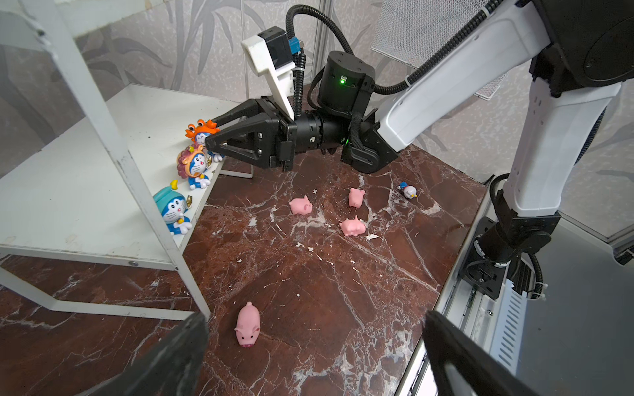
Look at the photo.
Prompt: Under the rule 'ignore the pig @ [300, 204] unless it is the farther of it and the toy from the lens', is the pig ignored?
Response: no

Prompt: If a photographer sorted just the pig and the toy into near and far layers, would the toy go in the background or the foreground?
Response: the foreground

